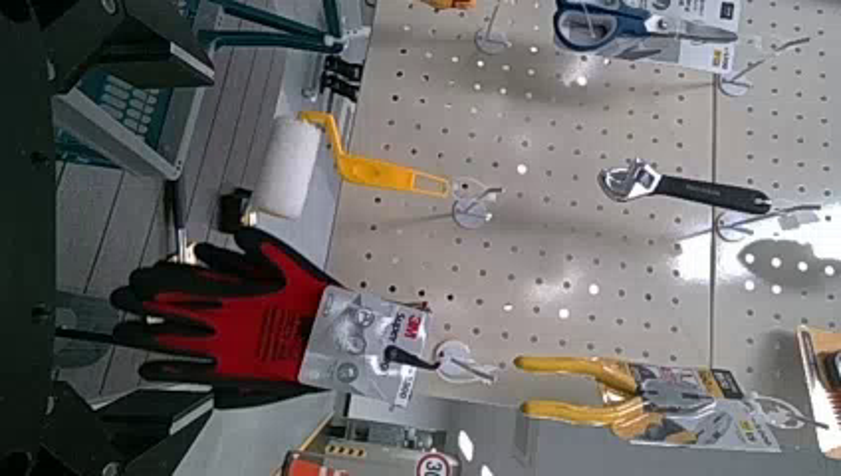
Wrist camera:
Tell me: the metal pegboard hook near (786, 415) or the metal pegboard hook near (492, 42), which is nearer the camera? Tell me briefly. The metal pegboard hook near (786, 415), it seems.
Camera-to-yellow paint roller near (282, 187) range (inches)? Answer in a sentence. Its depth is about 13.4 in.
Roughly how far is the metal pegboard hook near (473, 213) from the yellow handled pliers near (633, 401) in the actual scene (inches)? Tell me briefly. Straight line: 8.6 in.
